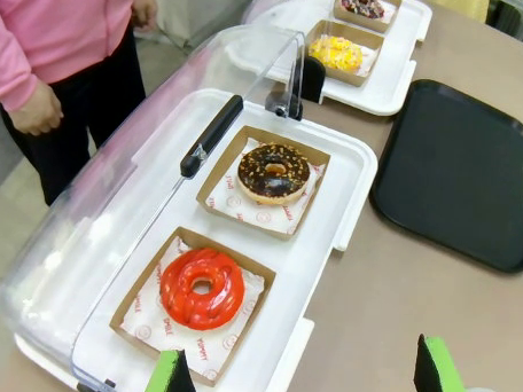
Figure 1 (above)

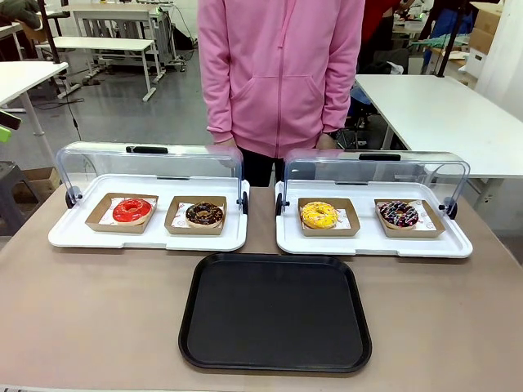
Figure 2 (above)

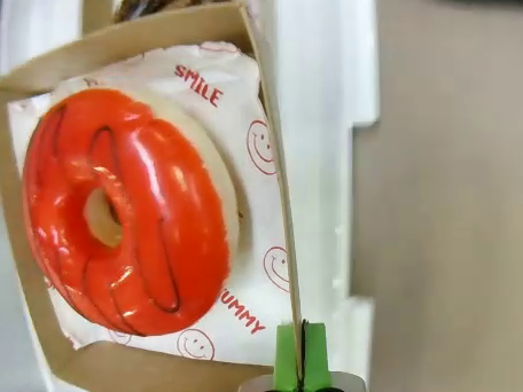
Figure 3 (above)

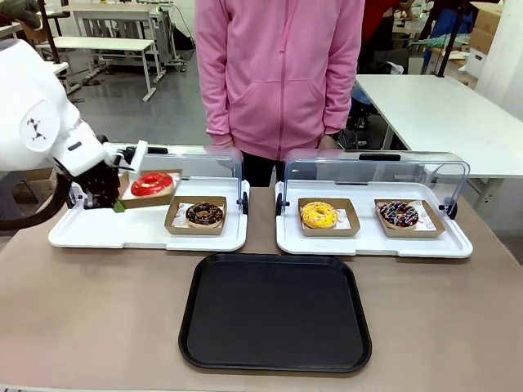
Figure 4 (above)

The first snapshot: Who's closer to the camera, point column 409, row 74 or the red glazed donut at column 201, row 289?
the red glazed donut at column 201, row 289
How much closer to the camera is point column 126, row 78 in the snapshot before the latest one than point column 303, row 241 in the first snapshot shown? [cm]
36.5 centimetres
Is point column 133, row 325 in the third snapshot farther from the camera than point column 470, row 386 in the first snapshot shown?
no
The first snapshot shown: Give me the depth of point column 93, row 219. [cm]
roughly 30.5 centimetres
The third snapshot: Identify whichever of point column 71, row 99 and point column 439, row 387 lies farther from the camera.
point column 439, row 387
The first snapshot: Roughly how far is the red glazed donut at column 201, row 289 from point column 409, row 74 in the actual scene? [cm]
roughly 52.2 centimetres
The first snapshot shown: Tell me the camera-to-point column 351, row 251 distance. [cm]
roughly 50.7 centimetres
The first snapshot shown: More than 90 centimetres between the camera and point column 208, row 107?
no
